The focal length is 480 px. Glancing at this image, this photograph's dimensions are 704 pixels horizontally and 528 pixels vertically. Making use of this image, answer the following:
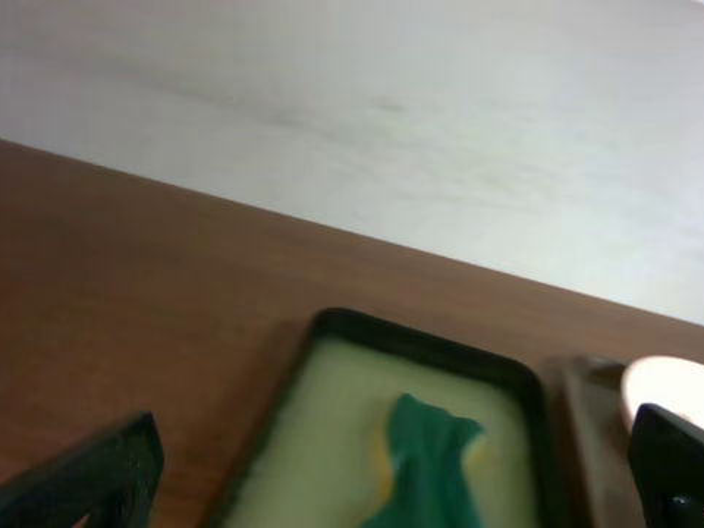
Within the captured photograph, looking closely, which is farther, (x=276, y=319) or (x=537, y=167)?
(x=537, y=167)

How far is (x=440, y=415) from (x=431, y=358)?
0.079 m

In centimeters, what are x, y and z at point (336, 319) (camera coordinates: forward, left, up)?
(40.4, 1.2, -4.6)

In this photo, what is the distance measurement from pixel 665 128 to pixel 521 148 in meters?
0.171

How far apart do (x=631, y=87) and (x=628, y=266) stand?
0.231m

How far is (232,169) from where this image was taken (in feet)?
2.132

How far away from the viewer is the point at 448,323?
0.493 m

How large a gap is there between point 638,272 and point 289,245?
0.464 meters

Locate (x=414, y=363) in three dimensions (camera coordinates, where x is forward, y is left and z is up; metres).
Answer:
(0.401, -0.054, -0.084)

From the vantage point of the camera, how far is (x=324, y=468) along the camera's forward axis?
29.8cm

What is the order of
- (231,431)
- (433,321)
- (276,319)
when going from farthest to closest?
(433,321) → (276,319) → (231,431)

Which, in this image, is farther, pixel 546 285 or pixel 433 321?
pixel 546 285

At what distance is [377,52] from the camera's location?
1.835 feet

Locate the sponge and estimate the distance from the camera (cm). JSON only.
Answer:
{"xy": [427, 458], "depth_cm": 28.9}

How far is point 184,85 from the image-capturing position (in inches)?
24.25

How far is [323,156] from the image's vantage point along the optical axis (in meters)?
0.621

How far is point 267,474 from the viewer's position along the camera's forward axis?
286mm

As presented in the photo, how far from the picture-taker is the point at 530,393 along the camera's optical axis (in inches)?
14.82
